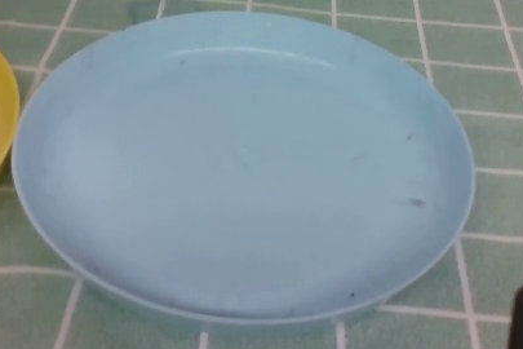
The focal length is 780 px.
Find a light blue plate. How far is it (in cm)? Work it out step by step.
Pixel: (243, 164)
Opposite edges: (12, 167), (473, 167)
Apparent span = 473 - 12 = 461 px
True span ≈ 19.0 cm
Depth = focal length * true span / apparent span = 780 * 19.0 / 461 = 32.1 cm
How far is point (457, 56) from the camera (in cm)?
42.9
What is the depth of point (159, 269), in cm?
29.3
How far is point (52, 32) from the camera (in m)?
0.42
